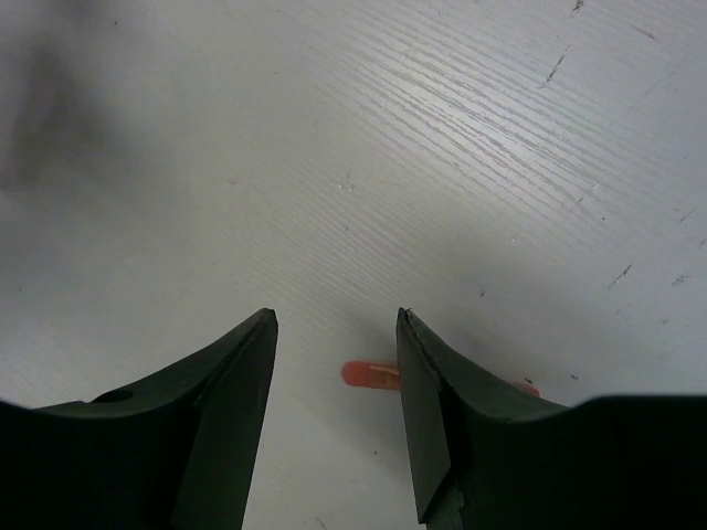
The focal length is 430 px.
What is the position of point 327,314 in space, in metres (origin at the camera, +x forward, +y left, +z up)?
(0.255, 0.015, -0.025)

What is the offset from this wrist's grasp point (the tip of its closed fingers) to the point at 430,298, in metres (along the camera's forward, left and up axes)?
(0.086, -0.048, 0.002)

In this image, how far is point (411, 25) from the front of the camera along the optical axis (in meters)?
0.22

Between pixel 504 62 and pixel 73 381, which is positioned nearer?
pixel 504 62

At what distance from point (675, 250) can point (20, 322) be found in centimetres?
43.2

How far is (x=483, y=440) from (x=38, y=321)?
1.230ft

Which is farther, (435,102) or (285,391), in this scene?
(285,391)

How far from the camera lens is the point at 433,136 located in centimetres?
22.4

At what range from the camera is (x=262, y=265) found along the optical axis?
263mm

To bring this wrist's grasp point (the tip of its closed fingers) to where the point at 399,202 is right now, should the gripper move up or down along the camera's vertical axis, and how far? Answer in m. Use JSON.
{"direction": "up", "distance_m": 0.054}

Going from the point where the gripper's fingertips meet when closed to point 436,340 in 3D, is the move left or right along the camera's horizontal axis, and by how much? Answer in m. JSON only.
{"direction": "right", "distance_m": 0.028}

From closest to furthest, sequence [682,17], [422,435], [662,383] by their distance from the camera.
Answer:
1. [422,435]
2. [682,17]
3. [662,383]

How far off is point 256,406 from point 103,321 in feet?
0.79

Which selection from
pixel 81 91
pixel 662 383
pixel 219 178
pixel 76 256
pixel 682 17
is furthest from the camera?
pixel 76 256

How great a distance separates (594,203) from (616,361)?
0.08 m

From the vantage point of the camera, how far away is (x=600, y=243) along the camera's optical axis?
8.17 inches

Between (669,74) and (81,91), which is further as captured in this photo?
(81,91)

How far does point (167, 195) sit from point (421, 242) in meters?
0.17

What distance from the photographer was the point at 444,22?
0.21 m

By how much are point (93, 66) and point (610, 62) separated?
11.91 inches

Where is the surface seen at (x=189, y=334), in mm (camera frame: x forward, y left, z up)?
(286, 109, -41)

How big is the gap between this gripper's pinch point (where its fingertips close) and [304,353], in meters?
0.12

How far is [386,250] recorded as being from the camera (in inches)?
9.41

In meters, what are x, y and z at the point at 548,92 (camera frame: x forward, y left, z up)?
(0.206, -0.093, 0.086)

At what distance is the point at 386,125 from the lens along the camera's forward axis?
0.23 metres

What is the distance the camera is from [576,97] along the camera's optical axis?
20.2cm

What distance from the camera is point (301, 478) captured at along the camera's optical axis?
27.5cm
